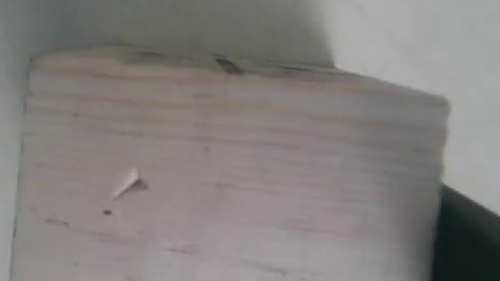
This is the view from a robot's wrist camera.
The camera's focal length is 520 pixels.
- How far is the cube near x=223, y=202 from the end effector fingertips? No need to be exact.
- 3cm
